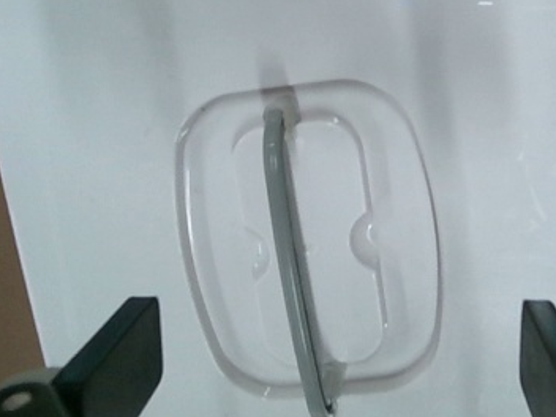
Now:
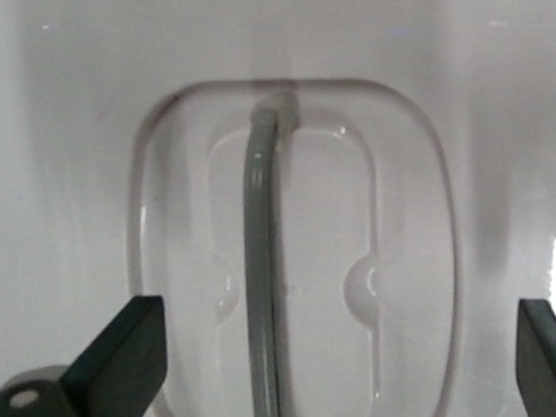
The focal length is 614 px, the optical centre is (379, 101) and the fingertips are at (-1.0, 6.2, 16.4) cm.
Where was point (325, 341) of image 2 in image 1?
[340, 284]
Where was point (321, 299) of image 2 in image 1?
[333, 252]
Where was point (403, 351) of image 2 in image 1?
[402, 287]
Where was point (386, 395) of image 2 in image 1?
[392, 323]
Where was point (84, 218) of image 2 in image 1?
[141, 213]
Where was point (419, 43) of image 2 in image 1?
[383, 47]
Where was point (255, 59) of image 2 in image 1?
[259, 73]
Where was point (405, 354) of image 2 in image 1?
[403, 289]
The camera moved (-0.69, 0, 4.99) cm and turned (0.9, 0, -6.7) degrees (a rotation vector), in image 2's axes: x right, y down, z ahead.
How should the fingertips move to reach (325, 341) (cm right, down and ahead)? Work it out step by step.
Same point in image 1: (340, 284)
Lens distortion: small
Without the rotation = (340, 284) rotated by (-0.9, 0, 6.7) degrees = (318, 289)
Parallax in y = 289 − 341 = -52 px
Pixels from centre = 289 − 101 = 188 px
Depth = (focal length × move down − pixels from centre × move ahead) ÷ parallax = (614 × 0 − 188 × 4.99) ÷ (-52) = (0 − 938.12) ÷ (-52) = -938.12 ÷ (-52) = 18.0 cm
Right of the camera = (x − centre x) × depth ÷ focal length = (325 − 379) × 18.0 ÷ 614 = -1.6 cm
Down from the camera = (y − centre y) × depth ÷ focal length = (341 − 101) × 18.0 ÷ 614 = 7.0 cm
From the fingertips = (right, down, depth) − fingertips = (-1.6, 7.0, 18.0) − (-1.0, 6.2, 16.4) = (-0.6, 0.8, 1.6) cm
Between the fingers? maybe
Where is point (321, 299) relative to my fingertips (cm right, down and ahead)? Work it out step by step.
Same point in image 1: (333, 252)
Lens distortion: small
Without the rotation = (333, 252) rotated by (-0.9, 0, 6.7) degrees = (315, 256)
Parallax in y = 256 − 299 = -43 px
Pixels from centre = 256 − 101 = 155 px
Depth = (focal length × move down − pixels from centre × move ahead) ÷ parallax = (614 × 0 − 155 × 4.99) ÷ (-43) = (0 − 773.45) ÷ (-43) = -773.45 ÷ (-43) = 18.0 cm
Right of the camera = (x − centre x) × depth ÷ focal length = (321 − 379) × 18.0 ÷ 614 = -1.7 cm
Down from the camera = (y − centre y) × depth ÷ focal length = (299 − 101) × 18.0 ÷ 614 = 5.8 cm
From the fingertips = (right, down, depth) − fingertips = (-1.7, 5.8, 18.0) − (-1.0, 6.2, 16.4) = (-0.7, -0.4, 1.6) cm
Between the fingers? no
